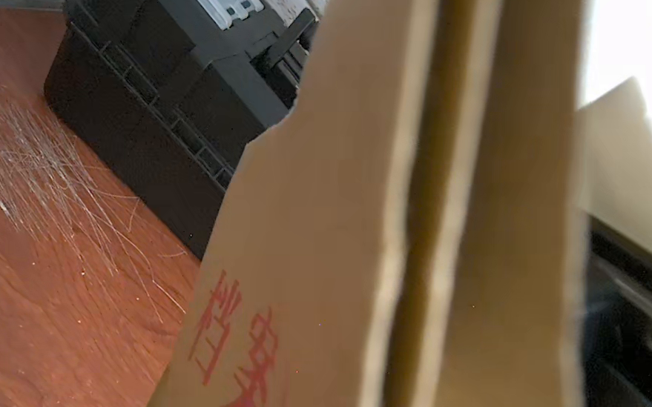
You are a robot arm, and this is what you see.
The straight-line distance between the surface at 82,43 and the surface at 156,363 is 11.1 in.
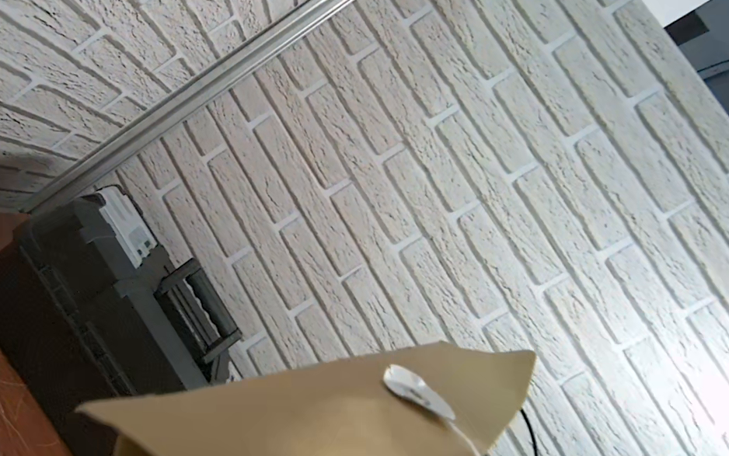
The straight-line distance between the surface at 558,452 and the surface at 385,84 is 21.9 in.
